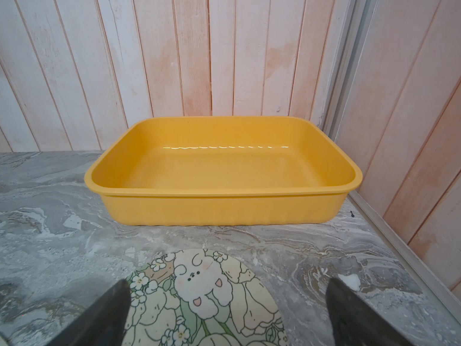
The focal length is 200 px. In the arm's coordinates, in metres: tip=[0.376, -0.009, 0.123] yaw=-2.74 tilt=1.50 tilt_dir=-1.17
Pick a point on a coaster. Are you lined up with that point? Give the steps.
Coaster: pixel (204, 310)
Where the gripper would land if it went straight down: below the image
Gap right in the image ≈ -0.028 m
Gap up in the image ≈ 0.049 m
Image right, in the arm's axes = (cos(yaw), sin(yaw)) = (cos(-2.74), sin(-2.74)) = (-0.920, -0.391)
Image up, in the arm's axes = (-sin(yaw), cos(yaw)) = (0.391, -0.920)
Move = gap right × image right + gap up × image up = -0.028 × (-0.920, -0.391) + 0.049 × (0.391, -0.920) = (0.045, -0.034) m
Target = tip + move = (0.376, -0.009) + (0.045, -0.034) = (0.421, -0.043) m
Distance to move = √(0.045² + (-0.034)²) = 0.056 m
Lined up (within 0.02 m)? 0.056 ≥ 0.02, so no
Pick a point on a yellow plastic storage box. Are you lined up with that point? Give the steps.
Yellow plastic storage box: pixel (186, 170)
Where the gripper would land if it went straight down: below the image
Gap right in the image ≈ -0.091 m
Gap up in the image ≈ 0.282 m
Image right, in the arm's axes = (cos(yaw), sin(yaw)) = (cos(-2.74), sin(-2.74)) = (-0.920, -0.391)
Image up, in the arm's axes = (-sin(yaw), cos(yaw)) = (0.391, -0.920)
Move = gap right × image right + gap up × image up = -0.091 × (-0.920, -0.391) + 0.282 × (0.391, -0.920) = (0.194, -0.224) m
Target = tip + move = (0.376, -0.009) + (0.194, -0.224) = (0.570, -0.233) m
Distance to move = √(0.194² + (-0.224)²) = 0.296 m
Lined up (within 0.02 m)? 0.296 ≥ 0.02, so no
